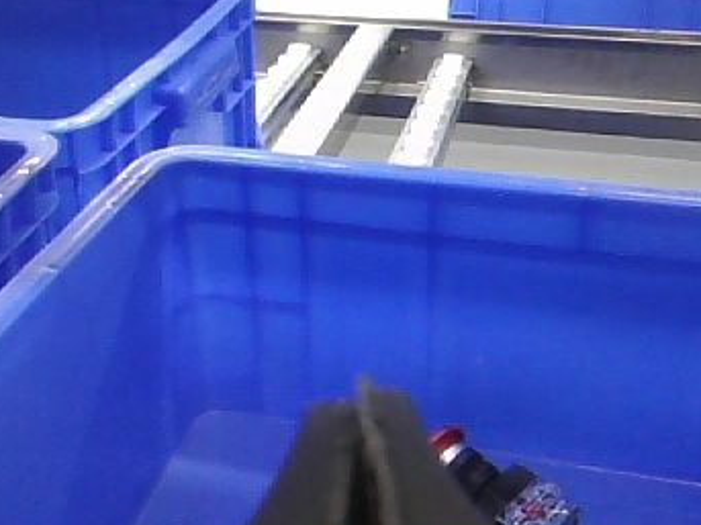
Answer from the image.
I'd like the distance from the camera to the spot at pixel [487, 50].
Answer:
1.113 m
How far from the camera would you say the spot at pixel [238, 262] is?
Answer:
0.515 m
What's the depth of the spot at pixel [501, 64] in this frame?
Answer:
1.116 m
Camera distance of the spot at pixel [669, 207]?
Answer:
0.446 m
